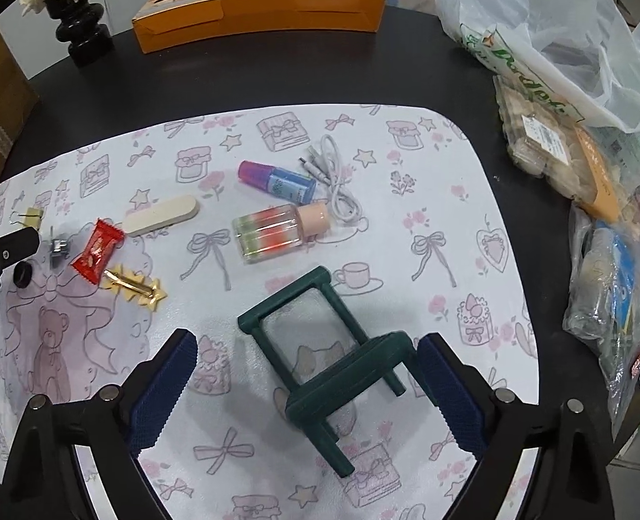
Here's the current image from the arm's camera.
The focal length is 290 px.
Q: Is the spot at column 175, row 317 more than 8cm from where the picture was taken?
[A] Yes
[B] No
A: A
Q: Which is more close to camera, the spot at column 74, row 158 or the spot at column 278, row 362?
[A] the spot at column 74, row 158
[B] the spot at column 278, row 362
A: B
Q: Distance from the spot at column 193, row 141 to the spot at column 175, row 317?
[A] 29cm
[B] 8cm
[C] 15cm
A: C
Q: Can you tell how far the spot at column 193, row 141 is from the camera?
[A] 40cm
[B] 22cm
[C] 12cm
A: B
